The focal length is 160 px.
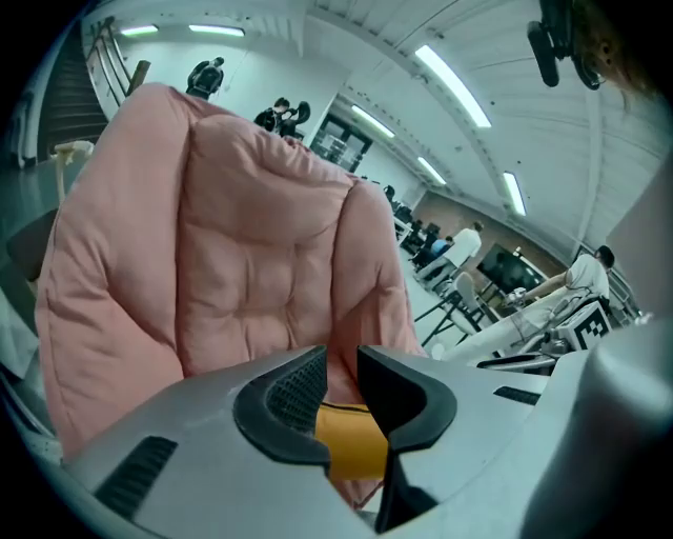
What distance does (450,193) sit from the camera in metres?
4.156

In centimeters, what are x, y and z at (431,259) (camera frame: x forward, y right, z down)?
(332.0, 207.3, -20.0)

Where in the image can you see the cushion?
(353, 441)

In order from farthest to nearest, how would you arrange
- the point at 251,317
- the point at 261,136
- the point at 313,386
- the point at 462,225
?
the point at 462,225 > the point at 251,317 > the point at 261,136 > the point at 313,386

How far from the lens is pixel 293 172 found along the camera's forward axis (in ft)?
0.884

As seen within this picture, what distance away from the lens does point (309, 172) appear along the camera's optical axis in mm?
290

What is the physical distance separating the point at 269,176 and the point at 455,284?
1674mm

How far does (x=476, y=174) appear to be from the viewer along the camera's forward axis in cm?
267.6

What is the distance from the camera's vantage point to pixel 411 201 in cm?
480.1

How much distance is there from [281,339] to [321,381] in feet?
0.902

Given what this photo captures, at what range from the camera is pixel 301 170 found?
277 millimetres

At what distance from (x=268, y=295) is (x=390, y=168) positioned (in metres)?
5.519

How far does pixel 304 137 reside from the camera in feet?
8.003

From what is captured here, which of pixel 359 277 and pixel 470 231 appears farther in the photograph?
pixel 470 231

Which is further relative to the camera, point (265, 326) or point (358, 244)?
point (358, 244)

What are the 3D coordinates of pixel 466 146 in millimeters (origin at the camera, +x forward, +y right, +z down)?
(2152, 2458, -2371)

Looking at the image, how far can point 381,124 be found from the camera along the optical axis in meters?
2.838

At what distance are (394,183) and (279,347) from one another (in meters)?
5.555
